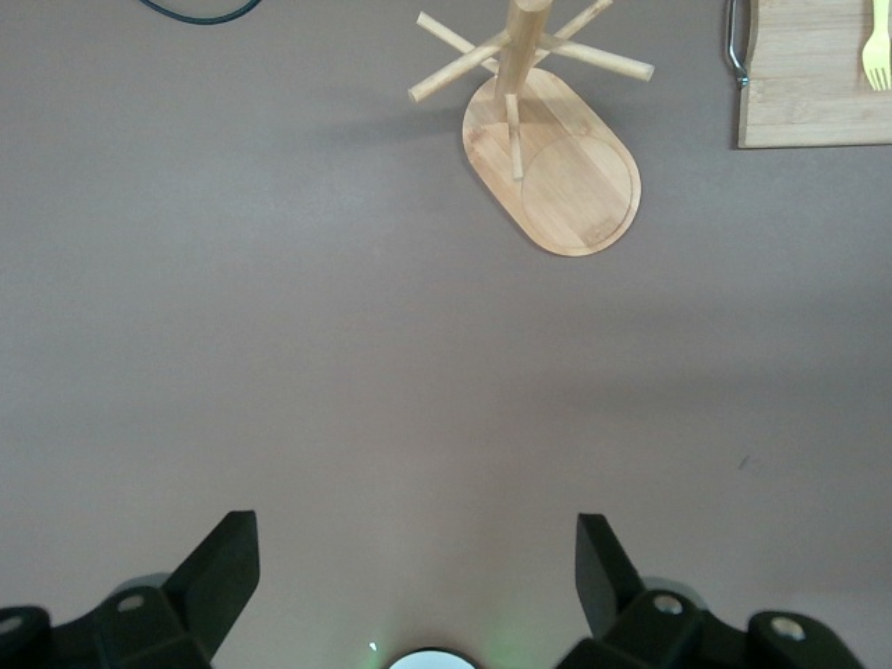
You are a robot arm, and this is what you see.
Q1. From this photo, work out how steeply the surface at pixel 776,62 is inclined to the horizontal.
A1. 0°.

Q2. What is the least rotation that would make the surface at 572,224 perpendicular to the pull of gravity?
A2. 0°.

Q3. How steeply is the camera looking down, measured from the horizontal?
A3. 80°.

